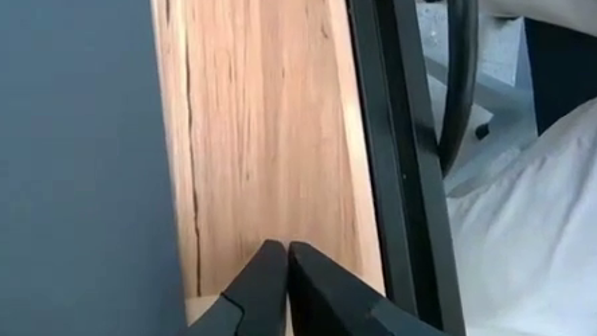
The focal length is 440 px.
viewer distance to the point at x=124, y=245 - 3.7 inches
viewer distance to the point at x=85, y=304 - 3.6 inches
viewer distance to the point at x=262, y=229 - 4.2 inches
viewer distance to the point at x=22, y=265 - 3.5 inches
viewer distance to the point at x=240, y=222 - 4.1 inches
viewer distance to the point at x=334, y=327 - 2.7 inches
